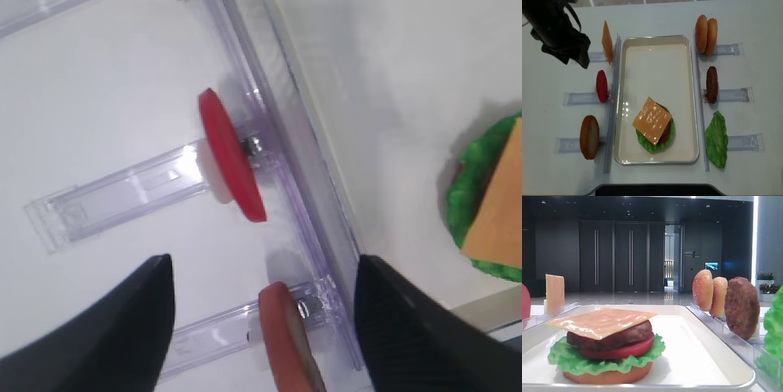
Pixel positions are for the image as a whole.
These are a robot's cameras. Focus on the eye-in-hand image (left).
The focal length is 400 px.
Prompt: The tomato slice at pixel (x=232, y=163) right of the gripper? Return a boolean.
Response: false

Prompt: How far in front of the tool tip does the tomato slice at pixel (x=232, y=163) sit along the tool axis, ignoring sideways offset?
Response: 7.8 centimeters

